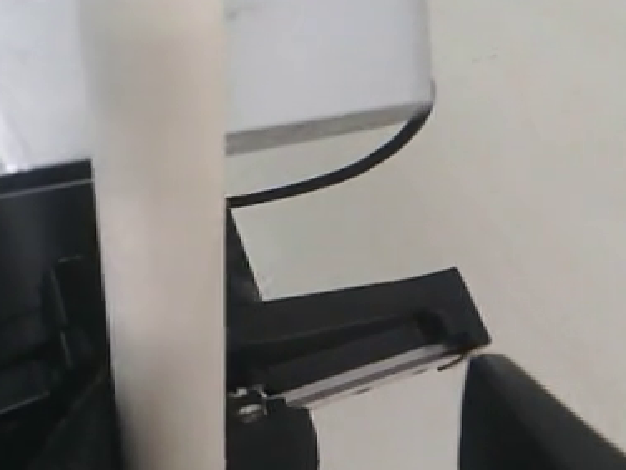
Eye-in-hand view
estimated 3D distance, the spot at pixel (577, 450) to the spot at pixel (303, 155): 50 cm.
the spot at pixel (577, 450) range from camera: 9 cm.
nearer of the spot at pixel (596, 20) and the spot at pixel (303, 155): The spot at pixel (596, 20).
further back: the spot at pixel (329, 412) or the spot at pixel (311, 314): The spot at pixel (329, 412).
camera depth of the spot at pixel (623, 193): 39 cm.
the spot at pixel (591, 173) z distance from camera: 41 cm.
